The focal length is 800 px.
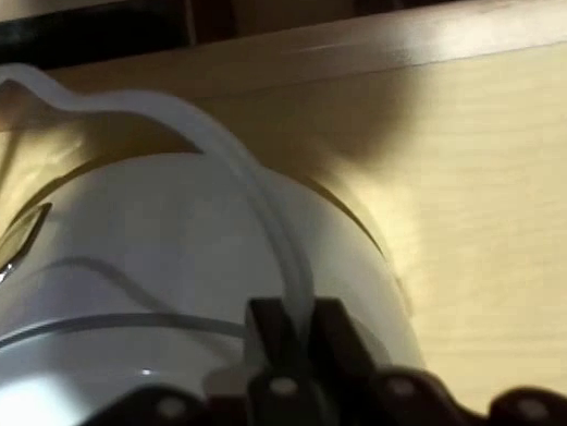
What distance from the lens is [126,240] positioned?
35.4 cm

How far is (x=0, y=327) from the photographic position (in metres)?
0.305

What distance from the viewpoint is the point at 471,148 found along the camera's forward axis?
0.507 m

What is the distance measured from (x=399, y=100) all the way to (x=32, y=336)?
28.3 cm

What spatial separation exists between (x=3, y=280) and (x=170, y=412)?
0.269 metres

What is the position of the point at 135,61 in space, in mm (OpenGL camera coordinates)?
(-89, 91, -478)

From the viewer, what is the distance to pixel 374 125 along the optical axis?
498 millimetres

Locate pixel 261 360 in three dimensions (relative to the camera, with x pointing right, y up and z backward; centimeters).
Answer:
(-0.4, -2.7, -14.8)

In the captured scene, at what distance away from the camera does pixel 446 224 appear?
0.523 m

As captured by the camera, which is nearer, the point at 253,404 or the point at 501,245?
the point at 253,404

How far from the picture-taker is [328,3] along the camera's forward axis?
126.8cm

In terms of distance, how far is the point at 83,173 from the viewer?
483mm

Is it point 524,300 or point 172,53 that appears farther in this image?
point 524,300

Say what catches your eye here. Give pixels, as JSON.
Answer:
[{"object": "whitish cable", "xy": [208, 133]}]

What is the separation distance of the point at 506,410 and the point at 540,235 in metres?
0.422

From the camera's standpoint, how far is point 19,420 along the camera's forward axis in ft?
0.864

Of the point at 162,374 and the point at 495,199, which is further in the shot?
the point at 495,199
